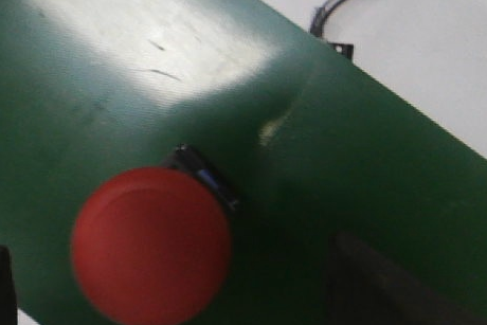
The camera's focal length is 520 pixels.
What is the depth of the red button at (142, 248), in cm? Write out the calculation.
Physical size ≈ 3.9 cm
Edge pixels: (72, 248), (230, 248)
Size in the image = 230 - 72 = 158 px
Distance = focal length × physical size / size in the image = 520 × 3.9 / 158 = 12.8 cm
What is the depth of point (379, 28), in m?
0.243
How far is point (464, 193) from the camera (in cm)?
18.2
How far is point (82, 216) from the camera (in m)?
0.128
